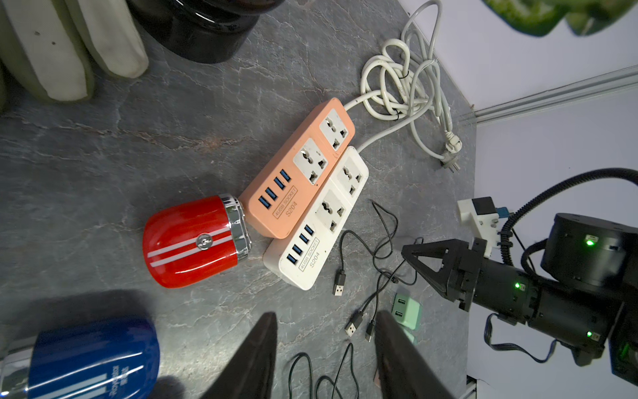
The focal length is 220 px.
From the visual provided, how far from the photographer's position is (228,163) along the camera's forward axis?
0.205 meters

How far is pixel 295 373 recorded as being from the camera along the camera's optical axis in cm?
24.2

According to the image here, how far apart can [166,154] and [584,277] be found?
0.361m

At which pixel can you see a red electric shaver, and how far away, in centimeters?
(193,242), 15.6 centimeters

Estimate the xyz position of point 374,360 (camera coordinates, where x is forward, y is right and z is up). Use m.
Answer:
(0.327, 0.077, -0.224)

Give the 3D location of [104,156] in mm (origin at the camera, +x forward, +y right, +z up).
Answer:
(154, -149, 26)

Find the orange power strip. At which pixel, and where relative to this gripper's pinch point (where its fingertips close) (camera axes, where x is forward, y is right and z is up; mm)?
(303, 165), offset (126, -18, 79)

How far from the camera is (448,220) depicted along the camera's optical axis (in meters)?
0.515

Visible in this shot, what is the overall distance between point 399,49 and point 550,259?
1.203 ft

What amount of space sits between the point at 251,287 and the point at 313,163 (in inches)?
5.08

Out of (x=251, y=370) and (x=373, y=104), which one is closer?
(x=251, y=370)

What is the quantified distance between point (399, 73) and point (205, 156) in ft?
1.085

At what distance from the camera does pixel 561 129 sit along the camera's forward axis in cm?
58.6

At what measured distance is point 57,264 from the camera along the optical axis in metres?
0.138

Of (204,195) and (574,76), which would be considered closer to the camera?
(204,195)

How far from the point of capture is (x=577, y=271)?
7.64 inches

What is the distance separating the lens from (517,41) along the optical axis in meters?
0.492

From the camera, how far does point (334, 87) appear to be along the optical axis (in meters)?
0.295

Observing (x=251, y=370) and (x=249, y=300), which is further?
(x=249, y=300)
